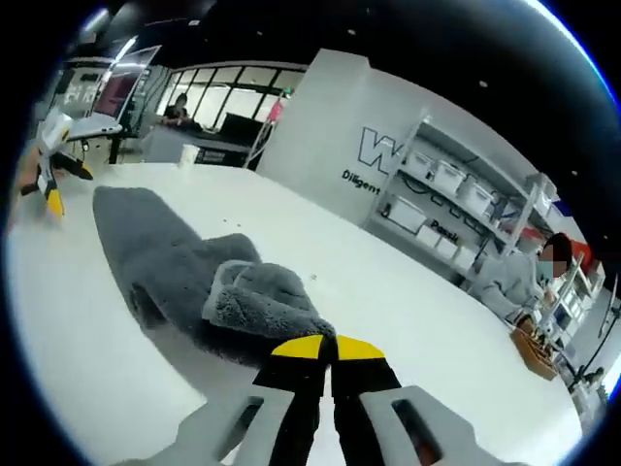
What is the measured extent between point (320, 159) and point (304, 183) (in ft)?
1.26

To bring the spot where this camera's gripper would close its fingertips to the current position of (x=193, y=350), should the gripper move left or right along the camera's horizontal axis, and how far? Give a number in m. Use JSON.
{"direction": "left", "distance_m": 0.131}

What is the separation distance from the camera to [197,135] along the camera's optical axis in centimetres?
174.2

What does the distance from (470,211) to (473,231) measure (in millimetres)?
803

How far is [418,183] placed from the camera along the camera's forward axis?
2.25 meters

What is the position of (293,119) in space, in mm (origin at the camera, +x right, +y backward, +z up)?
(-385, -2400, 1651)

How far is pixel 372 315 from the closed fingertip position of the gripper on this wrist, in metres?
0.25

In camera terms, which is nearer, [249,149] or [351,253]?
[351,253]

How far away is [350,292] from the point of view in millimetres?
390

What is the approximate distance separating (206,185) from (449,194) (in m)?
1.90

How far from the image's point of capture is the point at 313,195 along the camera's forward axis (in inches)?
105.67

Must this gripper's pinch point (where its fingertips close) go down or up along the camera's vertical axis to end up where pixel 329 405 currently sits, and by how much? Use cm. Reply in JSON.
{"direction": "down", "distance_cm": 11.0}

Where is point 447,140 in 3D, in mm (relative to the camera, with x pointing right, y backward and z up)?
(1294, -1635, 1052)

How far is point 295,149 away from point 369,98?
1211 mm

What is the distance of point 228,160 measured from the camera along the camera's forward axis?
2250 millimetres

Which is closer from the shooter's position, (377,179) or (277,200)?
(277,200)

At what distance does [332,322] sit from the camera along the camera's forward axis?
0.29 metres

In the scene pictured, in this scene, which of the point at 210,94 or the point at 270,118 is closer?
the point at 270,118

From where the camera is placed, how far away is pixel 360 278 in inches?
18.51

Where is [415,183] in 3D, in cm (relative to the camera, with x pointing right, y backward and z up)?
(114.8, -226.5, 71.6)

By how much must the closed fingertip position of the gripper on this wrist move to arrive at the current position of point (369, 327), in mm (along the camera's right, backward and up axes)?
(66, -186, -86)

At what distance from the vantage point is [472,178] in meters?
1.99

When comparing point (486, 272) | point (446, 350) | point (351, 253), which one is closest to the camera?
point (446, 350)

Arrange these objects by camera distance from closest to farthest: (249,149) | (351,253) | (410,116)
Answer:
(351,253) < (410,116) < (249,149)

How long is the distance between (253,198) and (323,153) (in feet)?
7.00

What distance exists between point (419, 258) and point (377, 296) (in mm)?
2224

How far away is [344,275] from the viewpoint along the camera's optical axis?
446 millimetres
